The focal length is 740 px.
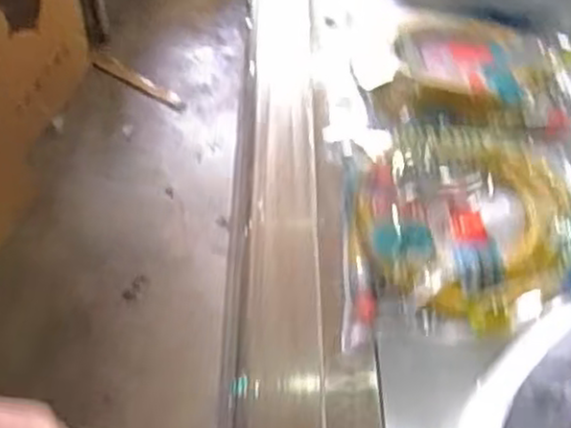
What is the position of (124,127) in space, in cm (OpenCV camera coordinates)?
(-46.0, -24.8, 214.3)

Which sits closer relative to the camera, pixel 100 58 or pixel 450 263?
pixel 450 263

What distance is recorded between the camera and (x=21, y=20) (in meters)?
1.864

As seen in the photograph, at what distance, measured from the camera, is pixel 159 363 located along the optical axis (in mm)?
1593

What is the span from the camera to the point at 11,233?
5.998ft

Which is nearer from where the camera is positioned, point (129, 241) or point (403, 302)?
point (403, 302)

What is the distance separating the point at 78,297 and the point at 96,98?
2.374 feet

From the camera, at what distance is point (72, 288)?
1.740m

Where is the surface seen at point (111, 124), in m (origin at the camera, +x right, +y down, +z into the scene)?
(-0.496, -0.257, 2.145)

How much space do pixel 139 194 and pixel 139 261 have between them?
0.915 feet

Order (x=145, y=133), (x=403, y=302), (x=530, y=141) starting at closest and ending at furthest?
(x=403, y=302) → (x=530, y=141) → (x=145, y=133)

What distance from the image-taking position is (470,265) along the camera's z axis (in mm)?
683

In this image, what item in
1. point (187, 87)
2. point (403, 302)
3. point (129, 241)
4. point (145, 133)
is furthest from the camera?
point (187, 87)

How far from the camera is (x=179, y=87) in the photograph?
2353 mm

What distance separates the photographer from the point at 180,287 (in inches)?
65.74

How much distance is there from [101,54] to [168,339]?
3.757ft

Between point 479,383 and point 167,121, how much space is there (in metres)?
1.675

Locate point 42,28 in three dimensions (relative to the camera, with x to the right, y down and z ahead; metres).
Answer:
(-0.653, -0.500, 2.024)

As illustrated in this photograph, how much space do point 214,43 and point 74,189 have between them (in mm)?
752

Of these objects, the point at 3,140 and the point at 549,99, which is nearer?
the point at 549,99

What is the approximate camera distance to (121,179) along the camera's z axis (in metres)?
1.997

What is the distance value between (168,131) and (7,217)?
515 mm

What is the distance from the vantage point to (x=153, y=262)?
5.675 ft
